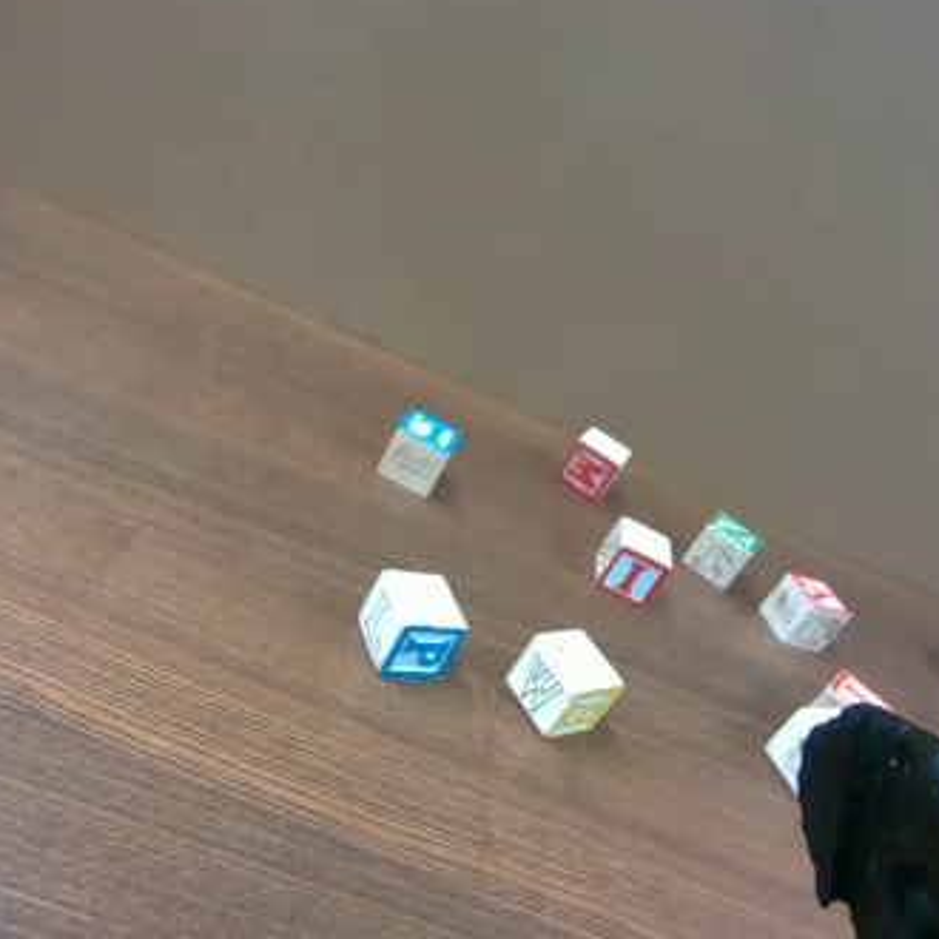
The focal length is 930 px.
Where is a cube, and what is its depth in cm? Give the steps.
Pixel: (561, 678)
Edges: (531, 643), (595, 723)
Apparent size = √((595 − 531)² + (723 − 643)²) = 102 px
Physical size ≈ 4.3 cm
Depth = focal length × physical size / apparent size = 930 × 4.3 / 102 = 39.2 cm
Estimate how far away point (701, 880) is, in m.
0.345
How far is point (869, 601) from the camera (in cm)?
61.5
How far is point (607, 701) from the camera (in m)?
0.377
